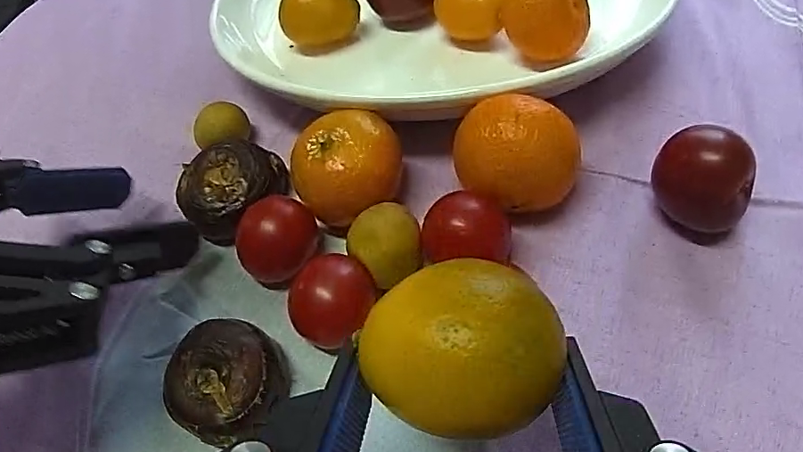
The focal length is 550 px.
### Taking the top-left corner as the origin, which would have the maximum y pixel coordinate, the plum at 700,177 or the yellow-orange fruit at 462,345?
the yellow-orange fruit

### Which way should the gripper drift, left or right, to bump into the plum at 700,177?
right

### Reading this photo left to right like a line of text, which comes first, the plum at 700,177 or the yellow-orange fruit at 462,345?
the yellow-orange fruit

